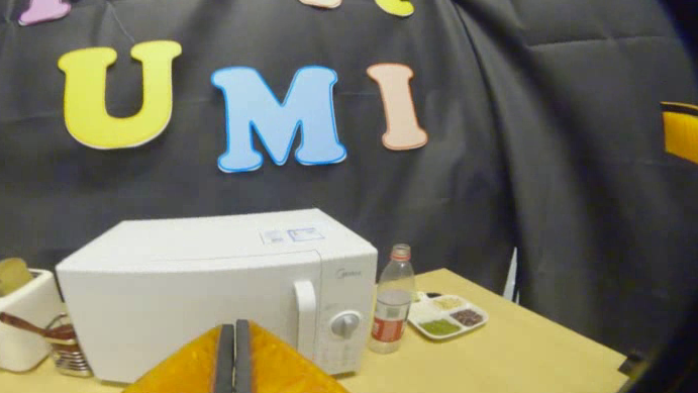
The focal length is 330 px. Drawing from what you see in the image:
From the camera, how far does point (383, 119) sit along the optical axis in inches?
38.76

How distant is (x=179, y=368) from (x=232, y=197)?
0.776m

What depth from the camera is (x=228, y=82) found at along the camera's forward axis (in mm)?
777

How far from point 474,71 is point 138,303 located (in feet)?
4.290

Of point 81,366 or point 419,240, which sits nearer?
point 81,366

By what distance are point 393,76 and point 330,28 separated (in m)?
0.258

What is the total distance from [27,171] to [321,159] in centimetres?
83.1

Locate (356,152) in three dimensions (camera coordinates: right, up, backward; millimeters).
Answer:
(24, 148, -959)

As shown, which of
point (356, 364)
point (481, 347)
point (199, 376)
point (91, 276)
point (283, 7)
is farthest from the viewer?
point (283, 7)

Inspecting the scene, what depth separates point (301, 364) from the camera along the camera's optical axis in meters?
0.111

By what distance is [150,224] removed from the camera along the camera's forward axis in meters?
0.538

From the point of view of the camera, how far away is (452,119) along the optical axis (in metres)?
1.106

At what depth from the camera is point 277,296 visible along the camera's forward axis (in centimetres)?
39.3

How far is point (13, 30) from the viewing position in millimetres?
432

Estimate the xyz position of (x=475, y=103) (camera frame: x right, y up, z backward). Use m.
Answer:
(0.506, 0.372, -1.122)

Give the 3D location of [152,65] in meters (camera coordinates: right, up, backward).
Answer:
(-0.506, 0.414, -0.685)

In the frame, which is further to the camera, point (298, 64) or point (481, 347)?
point (298, 64)

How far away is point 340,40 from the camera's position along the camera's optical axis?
908 millimetres

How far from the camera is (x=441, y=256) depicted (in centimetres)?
109.8

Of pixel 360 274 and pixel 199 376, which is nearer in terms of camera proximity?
pixel 199 376

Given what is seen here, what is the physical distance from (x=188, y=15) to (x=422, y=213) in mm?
1007

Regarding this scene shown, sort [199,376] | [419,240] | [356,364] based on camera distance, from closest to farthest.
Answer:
[199,376], [356,364], [419,240]

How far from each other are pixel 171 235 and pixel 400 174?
73.5cm
